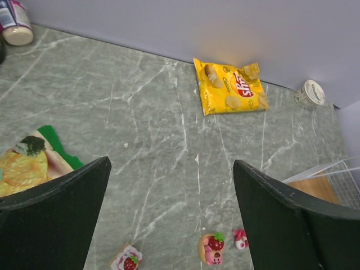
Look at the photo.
Does the round tub near x=310, y=92 measure less than 61 millimeters from side to side?
no

How much distance separates the camera from the round tub near x=310, y=92?
735 millimeters

Quick one: depth of the green snack bag near x=28, y=163?
342 millimeters

Depth to the yellow chip bag near x=231, y=85, please.
642 millimeters

